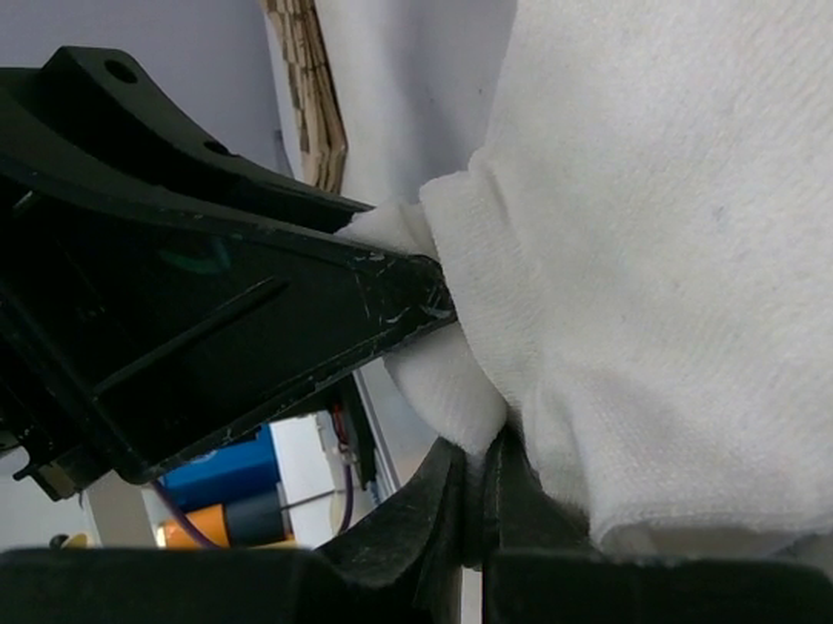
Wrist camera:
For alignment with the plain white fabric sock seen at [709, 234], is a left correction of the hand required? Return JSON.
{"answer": false}
